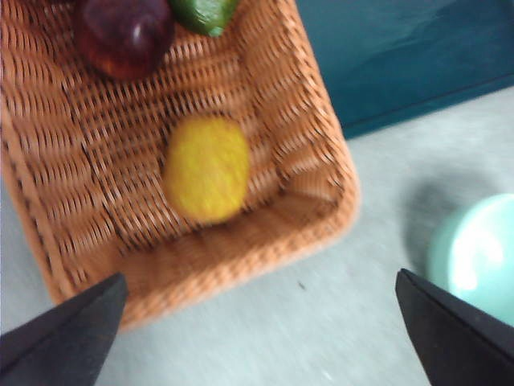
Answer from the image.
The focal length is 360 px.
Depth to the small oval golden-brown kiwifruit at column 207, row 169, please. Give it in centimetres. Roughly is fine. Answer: 23 cm from the camera.
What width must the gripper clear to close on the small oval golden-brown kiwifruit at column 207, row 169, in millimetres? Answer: I'd estimate 55 mm.
